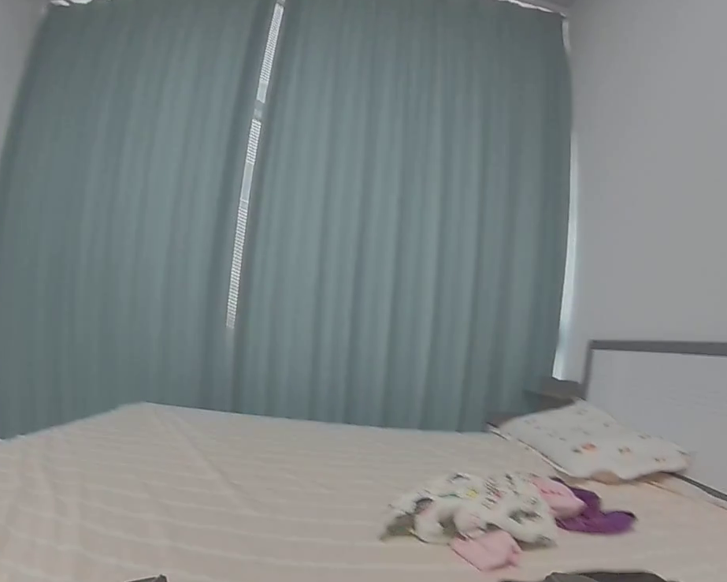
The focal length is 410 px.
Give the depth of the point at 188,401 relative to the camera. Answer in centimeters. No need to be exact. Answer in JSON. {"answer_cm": 189}
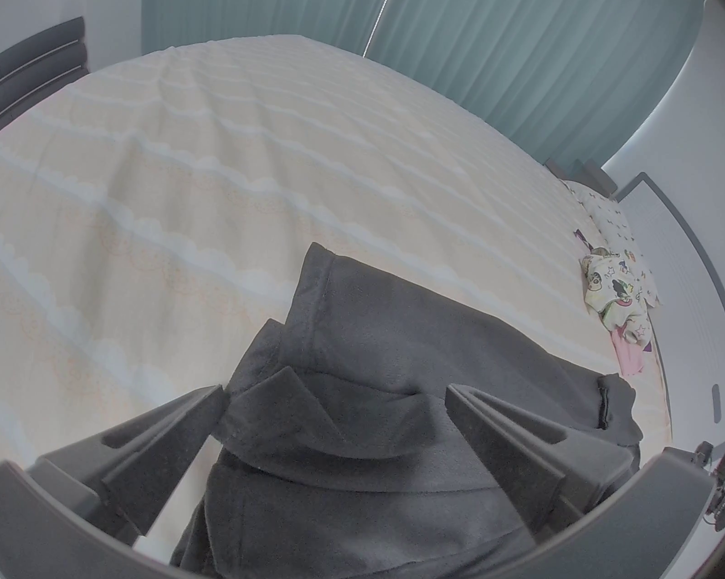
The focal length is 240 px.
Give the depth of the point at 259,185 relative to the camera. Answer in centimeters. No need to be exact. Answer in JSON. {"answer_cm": 16}
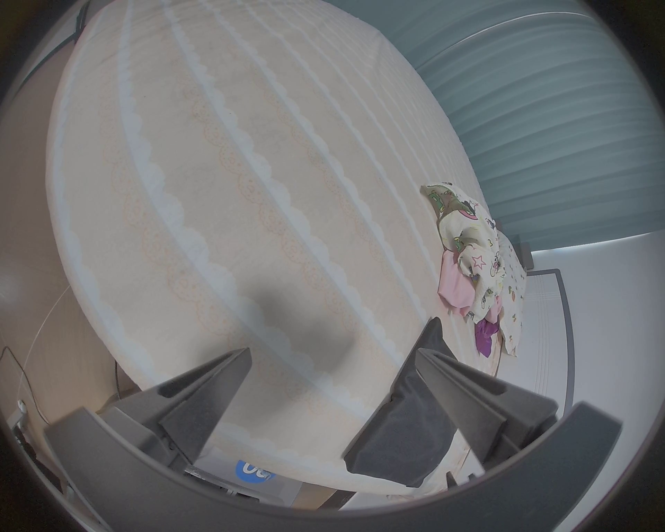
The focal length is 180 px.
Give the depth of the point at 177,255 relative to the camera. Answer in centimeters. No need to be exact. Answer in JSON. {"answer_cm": 9}
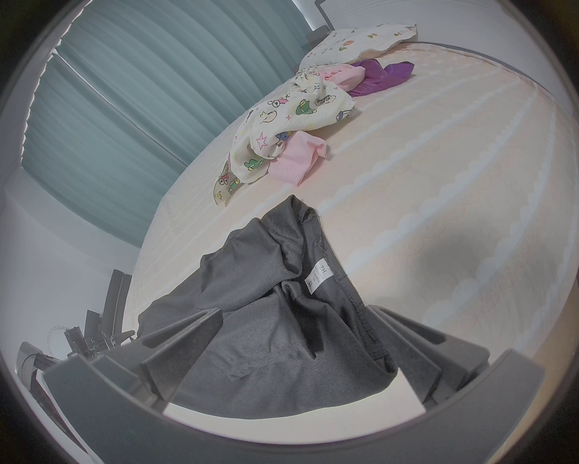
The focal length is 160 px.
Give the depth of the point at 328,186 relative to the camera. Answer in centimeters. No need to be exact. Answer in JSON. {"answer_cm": 20}
